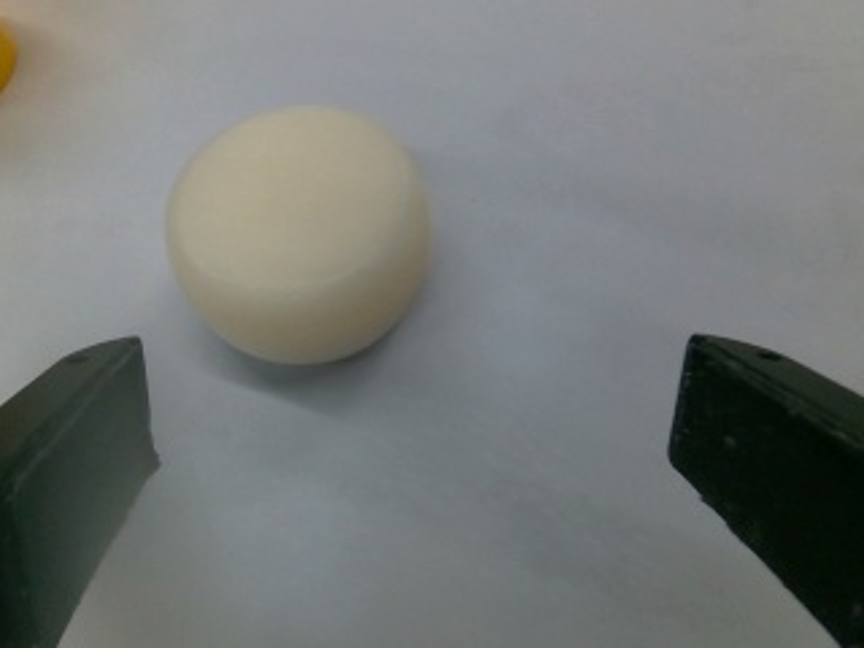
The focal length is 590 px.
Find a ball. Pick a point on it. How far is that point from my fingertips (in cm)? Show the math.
Where the fingertips would meet: pixel (401, 357), depth: about 11.2 cm
Ball: pixel (298, 230), depth: about 13.6 cm
Forward = object depth - fingertip depth = 13.6 - 11.2 = 2.4 cm
Right of the fingertips: about -2.2 cm
Down from the fingertips: about -2.8 cm
Total distance = sqrt(forward^2 + right^2 + down^2) = sqrt(2.4^2 + (-2.2)^2 + (-2.8)^2) = 4.3 cm
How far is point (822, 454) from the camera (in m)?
0.07
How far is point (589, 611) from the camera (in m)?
0.13
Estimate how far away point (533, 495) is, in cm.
14.3
